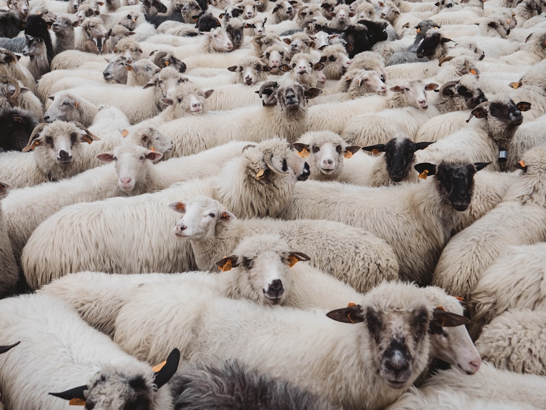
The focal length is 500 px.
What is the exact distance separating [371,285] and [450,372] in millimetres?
996

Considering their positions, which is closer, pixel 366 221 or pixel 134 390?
pixel 134 390

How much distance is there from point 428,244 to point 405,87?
271 centimetres

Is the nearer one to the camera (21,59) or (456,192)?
(456,192)

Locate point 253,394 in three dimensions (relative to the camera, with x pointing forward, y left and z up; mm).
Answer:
(2426, 95, -918)

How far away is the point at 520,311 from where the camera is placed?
10.1 ft

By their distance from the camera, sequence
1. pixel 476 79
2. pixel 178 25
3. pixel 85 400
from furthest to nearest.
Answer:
1. pixel 178 25
2. pixel 476 79
3. pixel 85 400

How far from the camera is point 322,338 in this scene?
111 inches

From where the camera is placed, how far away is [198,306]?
315 centimetres

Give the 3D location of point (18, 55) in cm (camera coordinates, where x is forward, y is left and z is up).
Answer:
(732, 373, 219)

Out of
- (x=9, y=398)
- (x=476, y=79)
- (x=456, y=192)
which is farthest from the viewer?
(x=476, y=79)

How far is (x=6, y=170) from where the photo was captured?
201 inches

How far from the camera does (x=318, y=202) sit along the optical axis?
444 centimetres

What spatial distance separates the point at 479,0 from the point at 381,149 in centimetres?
988

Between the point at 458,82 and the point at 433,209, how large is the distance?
9.19ft

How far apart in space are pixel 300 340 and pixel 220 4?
12.2m

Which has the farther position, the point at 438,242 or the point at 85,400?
the point at 438,242

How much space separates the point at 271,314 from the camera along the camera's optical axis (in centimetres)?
306

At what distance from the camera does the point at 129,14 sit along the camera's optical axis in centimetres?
1073

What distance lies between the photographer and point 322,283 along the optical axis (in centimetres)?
347

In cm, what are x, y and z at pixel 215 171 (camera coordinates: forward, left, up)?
(495, 57, 33)

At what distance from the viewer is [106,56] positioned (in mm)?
8956

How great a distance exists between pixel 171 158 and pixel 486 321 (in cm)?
346
